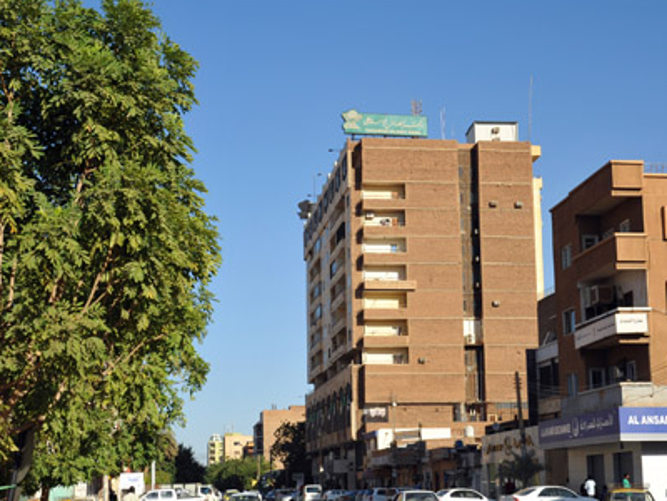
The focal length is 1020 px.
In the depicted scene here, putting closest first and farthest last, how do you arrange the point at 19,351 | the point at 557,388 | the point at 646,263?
1. the point at 19,351
2. the point at 646,263
3. the point at 557,388

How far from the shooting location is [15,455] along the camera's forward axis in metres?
12.6

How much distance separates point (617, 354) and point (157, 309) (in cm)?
4386

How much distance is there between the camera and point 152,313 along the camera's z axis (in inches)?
459

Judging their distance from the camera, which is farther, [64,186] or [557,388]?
[557,388]

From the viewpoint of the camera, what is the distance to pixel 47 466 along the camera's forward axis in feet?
57.2

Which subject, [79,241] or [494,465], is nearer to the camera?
[79,241]

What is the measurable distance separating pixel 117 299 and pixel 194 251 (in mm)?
1789

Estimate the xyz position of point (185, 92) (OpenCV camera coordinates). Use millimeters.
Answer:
(-1771, -1893, 12361)

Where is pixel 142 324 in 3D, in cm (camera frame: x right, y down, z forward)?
(-210, 82, 1128)

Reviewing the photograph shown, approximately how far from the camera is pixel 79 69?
10.7 m

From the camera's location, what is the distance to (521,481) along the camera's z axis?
58578 mm

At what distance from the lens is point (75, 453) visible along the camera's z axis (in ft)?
47.6

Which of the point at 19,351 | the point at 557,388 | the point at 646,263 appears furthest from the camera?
the point at 557,388

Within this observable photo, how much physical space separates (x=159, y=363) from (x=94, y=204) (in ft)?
11.8

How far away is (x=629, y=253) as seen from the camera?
49.2 metres

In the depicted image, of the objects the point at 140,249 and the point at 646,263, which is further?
the point at 646,263

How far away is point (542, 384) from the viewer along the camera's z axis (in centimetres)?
6601

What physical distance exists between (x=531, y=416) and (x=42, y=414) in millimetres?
58915

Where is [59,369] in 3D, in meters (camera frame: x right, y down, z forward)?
(-2.86, 1.24, 10.71)

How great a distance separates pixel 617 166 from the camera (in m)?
50.5

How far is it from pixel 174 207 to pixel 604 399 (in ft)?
134

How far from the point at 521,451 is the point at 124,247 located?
5160 cm
